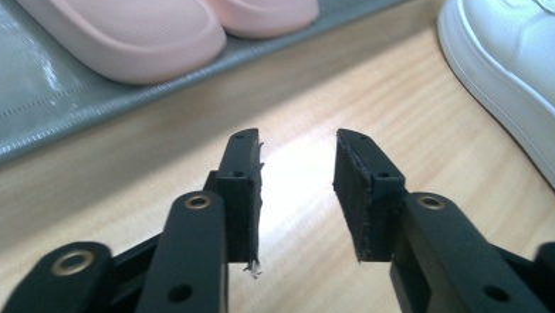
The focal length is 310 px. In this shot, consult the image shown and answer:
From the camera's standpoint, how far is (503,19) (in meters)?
0.239

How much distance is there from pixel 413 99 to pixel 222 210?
214 millimetres

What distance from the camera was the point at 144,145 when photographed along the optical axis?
173 mm

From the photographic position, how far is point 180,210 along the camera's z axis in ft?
0.236

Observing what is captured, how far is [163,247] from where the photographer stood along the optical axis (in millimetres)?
60

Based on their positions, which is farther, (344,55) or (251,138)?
(344,55)

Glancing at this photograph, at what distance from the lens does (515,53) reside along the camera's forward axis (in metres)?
0.227

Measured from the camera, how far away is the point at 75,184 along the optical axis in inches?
6.03

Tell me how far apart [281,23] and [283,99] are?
2.22 inches

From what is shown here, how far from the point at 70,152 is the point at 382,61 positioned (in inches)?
9.18

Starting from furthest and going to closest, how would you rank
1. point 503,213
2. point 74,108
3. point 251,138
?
point 503,213 → point 74,108 → point 251,138

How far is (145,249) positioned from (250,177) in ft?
0.098

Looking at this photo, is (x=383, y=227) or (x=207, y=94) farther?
(x=207, y=94)

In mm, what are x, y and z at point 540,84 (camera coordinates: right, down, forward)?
(185, -51, 215)

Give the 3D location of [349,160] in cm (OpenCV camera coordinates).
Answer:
(2.2, 0.1, 9.4)

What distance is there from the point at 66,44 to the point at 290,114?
13.9 centimetres

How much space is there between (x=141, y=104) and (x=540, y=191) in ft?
0.897

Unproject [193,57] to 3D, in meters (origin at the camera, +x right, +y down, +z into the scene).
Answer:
(-0.049, -0.058, 0.180)

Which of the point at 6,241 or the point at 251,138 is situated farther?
the point at 6,241

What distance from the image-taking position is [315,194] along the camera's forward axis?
177 millimetres

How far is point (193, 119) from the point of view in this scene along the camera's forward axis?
18.8cm

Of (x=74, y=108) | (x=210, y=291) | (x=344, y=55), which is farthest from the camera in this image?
(x=344, y=55)

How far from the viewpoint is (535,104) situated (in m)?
0.217
